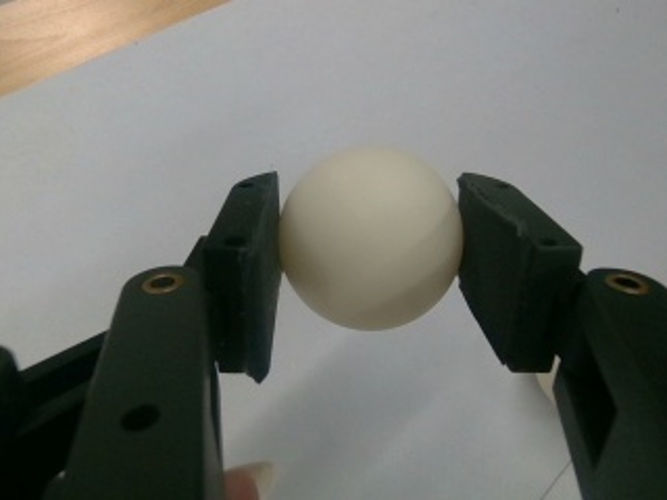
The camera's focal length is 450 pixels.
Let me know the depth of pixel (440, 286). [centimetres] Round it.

11 centimetres

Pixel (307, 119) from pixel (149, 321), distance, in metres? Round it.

0.19 metres

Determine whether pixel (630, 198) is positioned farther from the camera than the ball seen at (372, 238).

yep

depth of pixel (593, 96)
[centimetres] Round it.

27 centimetres

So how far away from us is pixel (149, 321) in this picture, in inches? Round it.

3 inches

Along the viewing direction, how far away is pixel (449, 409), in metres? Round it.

0.18 metres

